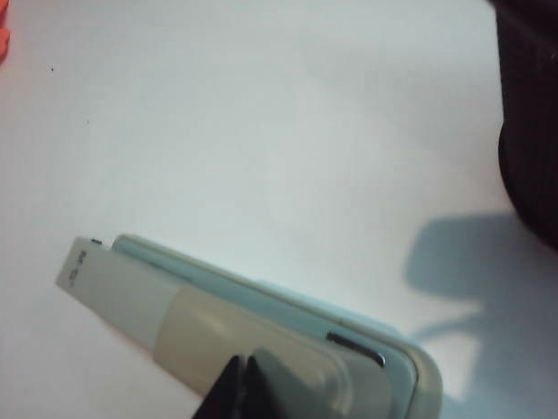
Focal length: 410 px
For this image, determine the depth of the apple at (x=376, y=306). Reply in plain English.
I don't see an apple.

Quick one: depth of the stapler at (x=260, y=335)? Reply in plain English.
Its depth is about 10.7 cm.

